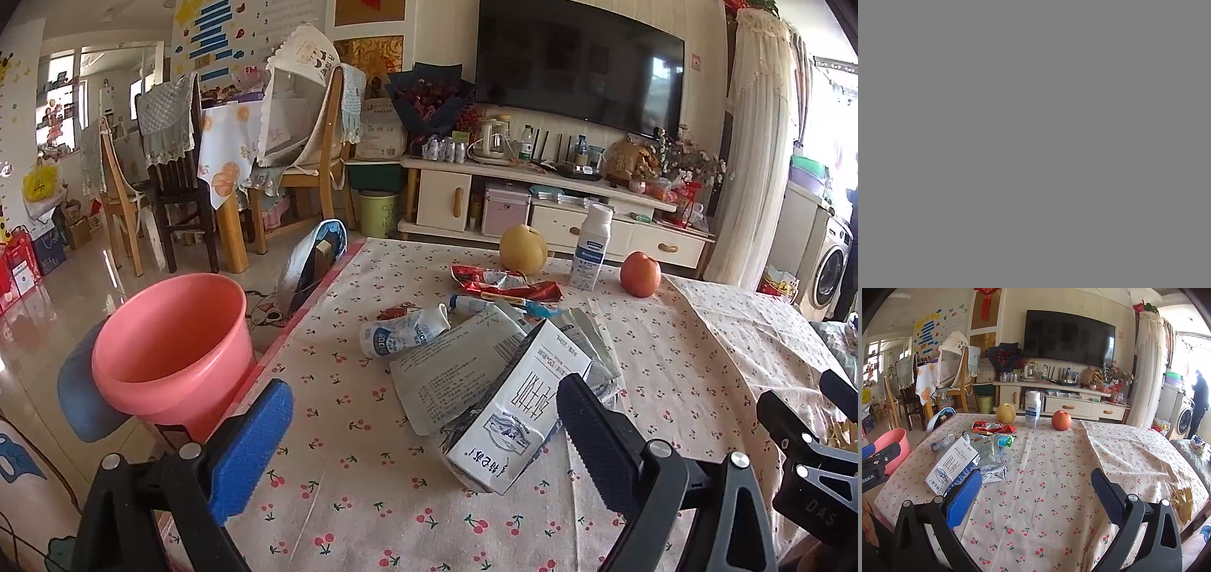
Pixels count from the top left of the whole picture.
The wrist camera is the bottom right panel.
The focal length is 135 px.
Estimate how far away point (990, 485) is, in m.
0.27
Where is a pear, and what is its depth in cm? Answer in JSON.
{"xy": [1006, 413], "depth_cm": 50.2}
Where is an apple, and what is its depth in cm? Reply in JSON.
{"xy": [1061, 420], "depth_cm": 49.2}
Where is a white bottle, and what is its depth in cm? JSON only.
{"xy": [1033, 412], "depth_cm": 48.3}
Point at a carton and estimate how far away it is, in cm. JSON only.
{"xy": [952, 466], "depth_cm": 21.9}
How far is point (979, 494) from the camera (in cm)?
24.2
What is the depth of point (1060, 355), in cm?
150.4
